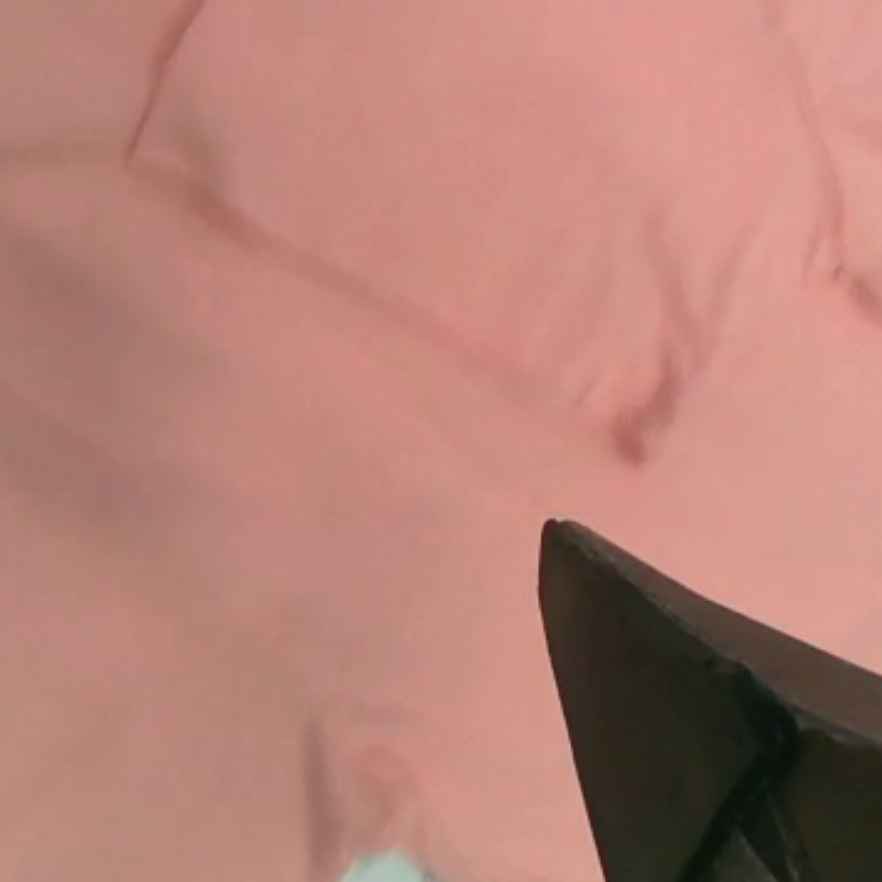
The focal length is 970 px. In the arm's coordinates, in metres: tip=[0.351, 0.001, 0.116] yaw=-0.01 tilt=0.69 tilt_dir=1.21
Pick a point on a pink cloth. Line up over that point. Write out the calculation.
Pink cloth: pixel (354, 176)
Going straight down, the gripper lands at: (155, 394)
Error right in the image ≈ 0.053 m
Error up in the image ≈ 0.056 m
Image right, in the arm's axes = (cos(yaw), sin(yaw)) = (cos(-0.01), sin(-0.01)) = (1.000, -0.010)
Image up, in the arm's axes = (-sin(yaw), cos(yaw)) = (0.010, 1.000)
Move = error right × image right + error up × image up = 0.053 × (1.000, -0.010) + 0.056 × (0.010, 1.000) = (0.054, 0.055) m
Target = tip + move = (0.351, 0.001) + (0.054, 0.055) = (0.405, 0.056) m
Distance to move = √(0.054² + 0.055²) = 0.077 m
Lined up already (within 0.02 m)? 0.077 ≥ 0.02, so no
